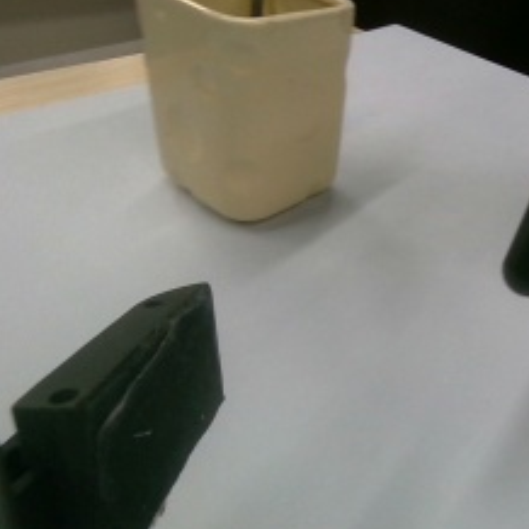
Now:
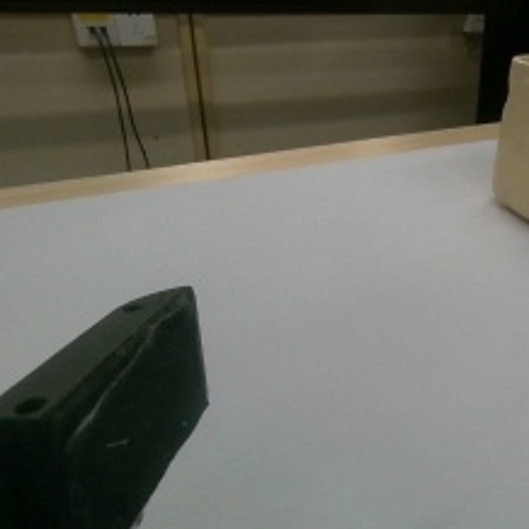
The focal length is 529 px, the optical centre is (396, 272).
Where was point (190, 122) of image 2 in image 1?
out of view
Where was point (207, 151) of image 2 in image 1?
out of view
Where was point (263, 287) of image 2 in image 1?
out of view
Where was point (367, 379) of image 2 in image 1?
out of view
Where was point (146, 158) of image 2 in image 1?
out of view
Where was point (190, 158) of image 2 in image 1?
out of view
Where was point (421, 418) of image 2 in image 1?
out of view
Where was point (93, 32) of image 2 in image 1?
out of view
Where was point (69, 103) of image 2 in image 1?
out of view
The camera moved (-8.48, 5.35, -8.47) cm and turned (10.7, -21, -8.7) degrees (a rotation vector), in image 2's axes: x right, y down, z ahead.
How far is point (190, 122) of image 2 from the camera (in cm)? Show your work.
Same point in image 1: out of view, so can't triangulate
Depth ≈ 143.1 cm
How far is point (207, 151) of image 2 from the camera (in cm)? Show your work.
Same point in image 1: out of view, so can't triangulate
Depth ≈ 150.4 cm
